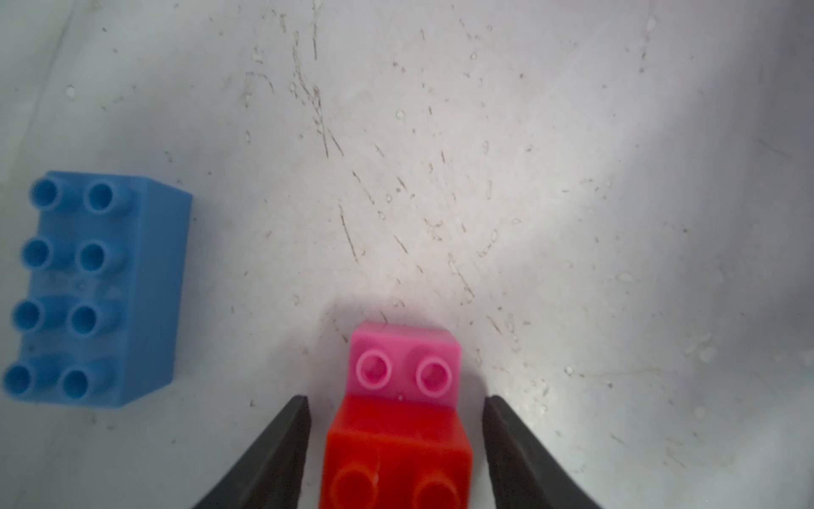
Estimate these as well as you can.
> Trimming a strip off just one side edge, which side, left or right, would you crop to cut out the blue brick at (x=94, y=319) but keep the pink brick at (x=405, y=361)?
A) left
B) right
A
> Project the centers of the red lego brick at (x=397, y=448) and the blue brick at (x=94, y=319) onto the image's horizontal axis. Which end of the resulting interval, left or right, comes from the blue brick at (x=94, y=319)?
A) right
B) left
B
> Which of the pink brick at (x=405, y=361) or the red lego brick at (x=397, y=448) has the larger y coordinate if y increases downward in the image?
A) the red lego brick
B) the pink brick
A
